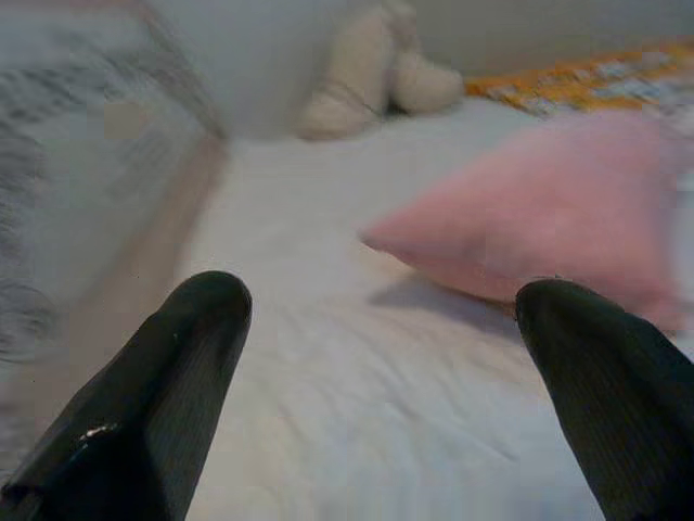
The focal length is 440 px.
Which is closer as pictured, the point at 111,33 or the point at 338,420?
the point at 338,420

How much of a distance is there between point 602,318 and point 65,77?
808mm

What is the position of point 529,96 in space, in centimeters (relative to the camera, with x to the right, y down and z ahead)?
(50.2, -46.9, 125.7)

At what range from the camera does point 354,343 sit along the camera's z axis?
0.469 metres

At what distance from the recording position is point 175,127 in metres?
1.050

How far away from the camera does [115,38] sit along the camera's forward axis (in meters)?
0.911

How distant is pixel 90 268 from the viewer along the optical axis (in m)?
0.557

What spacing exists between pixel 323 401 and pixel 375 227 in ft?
0.590

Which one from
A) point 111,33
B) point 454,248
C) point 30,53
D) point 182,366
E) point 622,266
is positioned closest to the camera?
point 182,366

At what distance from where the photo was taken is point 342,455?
0.363 metres

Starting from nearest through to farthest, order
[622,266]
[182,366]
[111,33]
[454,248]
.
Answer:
1. [182,366]
2. [622,266]
3. [454,248]
4. [111,33]

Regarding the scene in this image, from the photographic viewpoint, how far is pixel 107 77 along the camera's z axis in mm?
806

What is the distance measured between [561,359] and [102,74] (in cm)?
92.3

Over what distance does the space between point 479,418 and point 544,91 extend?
1.166 meters

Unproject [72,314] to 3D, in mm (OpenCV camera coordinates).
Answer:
(-304, 56, 487)

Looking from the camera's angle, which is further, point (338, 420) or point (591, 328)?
point (338, 420)

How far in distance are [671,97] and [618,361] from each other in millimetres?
1252

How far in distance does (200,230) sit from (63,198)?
27.5 cm

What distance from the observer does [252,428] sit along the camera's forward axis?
39.3 centimetres

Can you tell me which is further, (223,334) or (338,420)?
(338,420)

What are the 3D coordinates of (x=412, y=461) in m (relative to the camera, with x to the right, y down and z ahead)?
(0.049, 0.158, 0.356)

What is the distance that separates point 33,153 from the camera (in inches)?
20.88

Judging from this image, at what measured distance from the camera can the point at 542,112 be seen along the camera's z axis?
1.107 m
